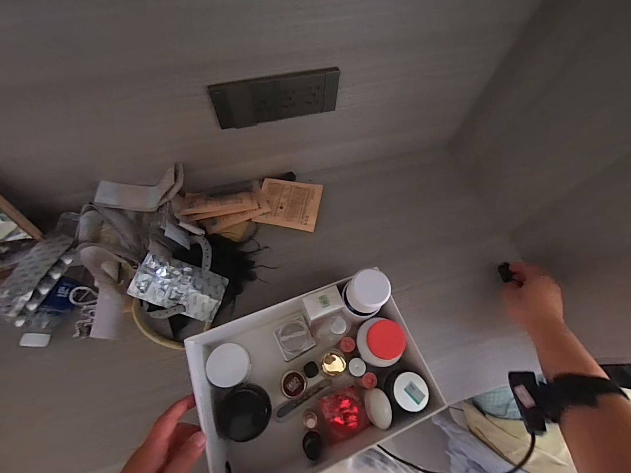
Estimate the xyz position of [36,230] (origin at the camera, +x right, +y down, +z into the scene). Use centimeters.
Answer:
(-46.2, -1.0, 47.3)

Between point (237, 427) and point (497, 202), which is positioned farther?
point (497, 202)

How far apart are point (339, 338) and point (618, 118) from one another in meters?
0.463

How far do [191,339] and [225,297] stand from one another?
118mm

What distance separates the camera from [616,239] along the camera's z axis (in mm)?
427

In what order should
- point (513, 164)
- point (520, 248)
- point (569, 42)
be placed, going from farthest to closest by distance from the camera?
point (520, 248), point (513, 164), point (569, 42)

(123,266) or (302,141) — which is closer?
(123,266)

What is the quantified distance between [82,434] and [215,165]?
49.5 centimetres

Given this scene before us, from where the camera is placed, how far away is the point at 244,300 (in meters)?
0.519

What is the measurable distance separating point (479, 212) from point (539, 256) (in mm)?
131

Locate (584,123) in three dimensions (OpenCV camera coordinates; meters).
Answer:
(0.372, -0.157, 0.395)

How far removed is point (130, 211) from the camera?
0.523 m

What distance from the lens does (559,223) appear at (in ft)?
1.589

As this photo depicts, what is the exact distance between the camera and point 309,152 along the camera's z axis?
60.3 centimetres

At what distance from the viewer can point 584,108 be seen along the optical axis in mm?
390

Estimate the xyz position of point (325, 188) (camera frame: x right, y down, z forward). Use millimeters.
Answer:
(21, -105, 632)

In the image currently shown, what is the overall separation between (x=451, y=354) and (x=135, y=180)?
67.6cm

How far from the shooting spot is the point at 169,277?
45.2 cm

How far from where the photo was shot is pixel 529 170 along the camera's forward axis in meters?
0.477

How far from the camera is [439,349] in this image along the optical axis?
53.0cm

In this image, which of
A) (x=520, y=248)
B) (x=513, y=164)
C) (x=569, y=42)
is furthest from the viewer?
(x=520, y=248)

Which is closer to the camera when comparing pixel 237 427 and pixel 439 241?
pixel 237 427

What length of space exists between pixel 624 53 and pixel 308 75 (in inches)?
15.36
